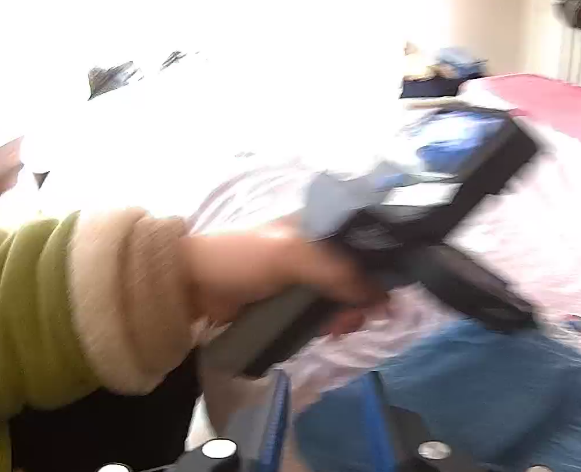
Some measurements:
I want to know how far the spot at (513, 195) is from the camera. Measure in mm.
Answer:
About 434 millimeters from the camera.
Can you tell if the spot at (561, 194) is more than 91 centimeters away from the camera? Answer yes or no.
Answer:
no
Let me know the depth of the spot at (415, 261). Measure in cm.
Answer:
Roughly 14.5 centimeters.
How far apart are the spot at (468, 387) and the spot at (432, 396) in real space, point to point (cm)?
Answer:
approx 2.4 centimeters
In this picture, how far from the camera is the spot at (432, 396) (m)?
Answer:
0.189 meters from the camera.
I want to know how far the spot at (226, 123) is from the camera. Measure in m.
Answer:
Roughly 1.411 meters.
